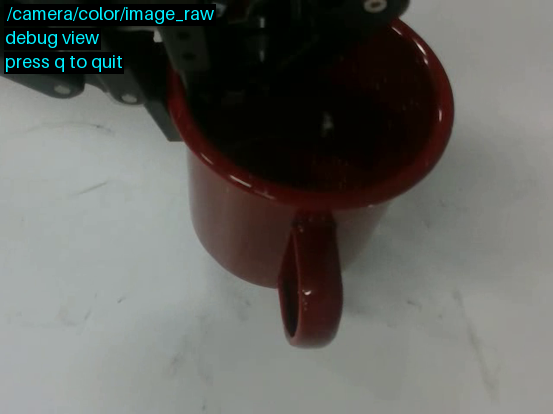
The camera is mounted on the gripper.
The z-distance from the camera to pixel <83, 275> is 25.7 centimeters.
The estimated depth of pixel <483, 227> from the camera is 29.8 centimeters.
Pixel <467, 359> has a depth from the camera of 26.8 centimeters.
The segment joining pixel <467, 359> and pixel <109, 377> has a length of 17.6 centimeters.
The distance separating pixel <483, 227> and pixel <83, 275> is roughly 21.7 centimeters.
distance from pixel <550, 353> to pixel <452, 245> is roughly 7.3 centimeters
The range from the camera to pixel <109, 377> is 24.2 centimeters.
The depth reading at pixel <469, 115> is 32.7 centimeters.
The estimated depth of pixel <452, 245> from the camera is 29.1 centimeters.
